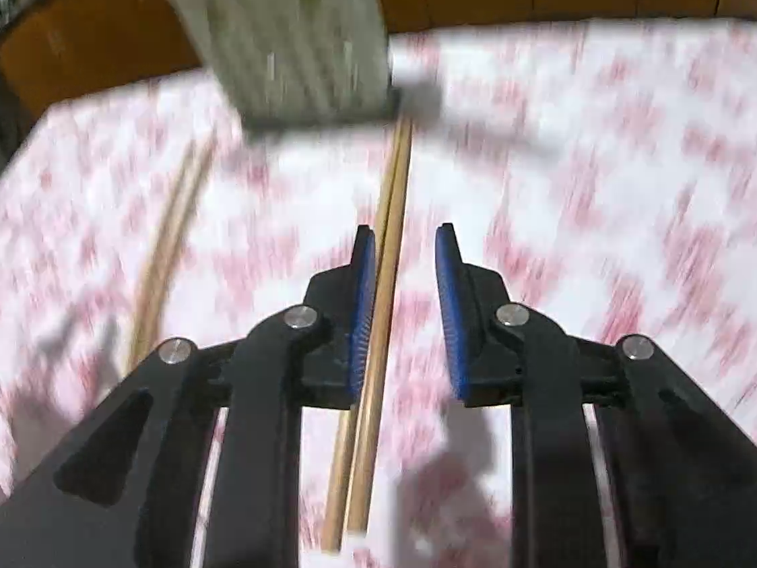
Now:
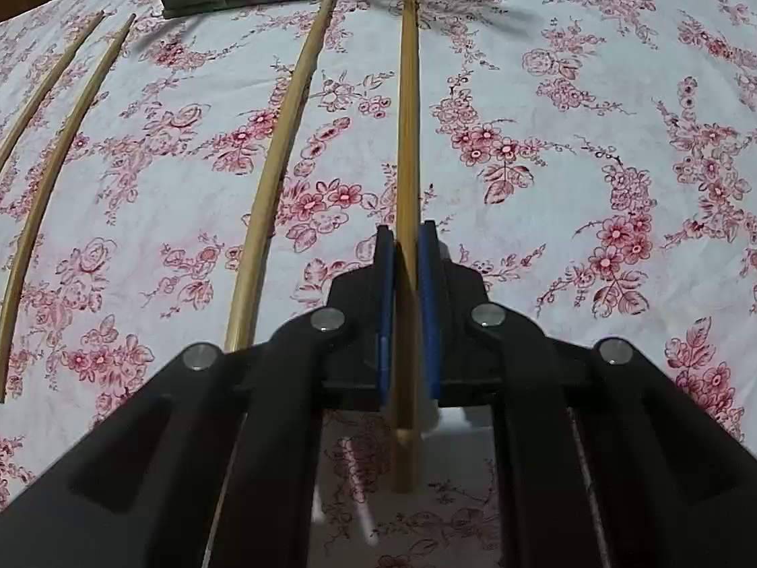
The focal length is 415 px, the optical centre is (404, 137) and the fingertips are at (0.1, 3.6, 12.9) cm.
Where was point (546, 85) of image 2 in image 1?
[569, 205]
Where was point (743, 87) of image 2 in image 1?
[736, 183]
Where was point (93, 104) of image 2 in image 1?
[194, 216]
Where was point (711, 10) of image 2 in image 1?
[715, 108]
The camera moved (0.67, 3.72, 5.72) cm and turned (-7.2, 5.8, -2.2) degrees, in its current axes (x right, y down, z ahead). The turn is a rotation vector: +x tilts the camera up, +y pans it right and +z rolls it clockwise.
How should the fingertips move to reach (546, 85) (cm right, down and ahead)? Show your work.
In image 1: (569, 205)
Lens distortion: too large to triangulate
Depth ≈ 17.7 cm
Right of the camera ≈ 6.4 cm
Down from the camera ≈ -2.3 cm
Offset = (right, down, depth) - fingertips = (6.4, -2.3, 17.7) - (0.1, 3.6, 12.9) = (6.3, -5.9, 4.8) cm
If I closed now, would that point be between the fingertips? no
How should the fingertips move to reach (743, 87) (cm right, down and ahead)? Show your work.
In image 1: (736, 183)
Lens distortion: noticeable, but triangulation still works here
Without the rotation = (736, 183) rotated by (7.2, -5.8, 2.2) degrees = (669, 140)
Disparity in x = 669 - 743 = -74 px
Pixels from centre = 669 - 404 = 265 px
Depth = (focal length · move right - pixels from centre · move ahead) / disparity = (415 · 0.67 - 265 · 5.72) / (-74) = (278.05 - 1515.8) / (-74) = -1237.75 / (-74) = 16.7 cm
Right of the camera ≈ 18.4 cm
Down from the camera ≈ -2.7 cm
Offset = (right, down, depth) - fingertips = (18.4, -2.7, 16.7) - (0.1, 3.6, 12.9) = (18.3, -6.3, 3.8) cm
If I closed now, would that point be between the fingertips? no
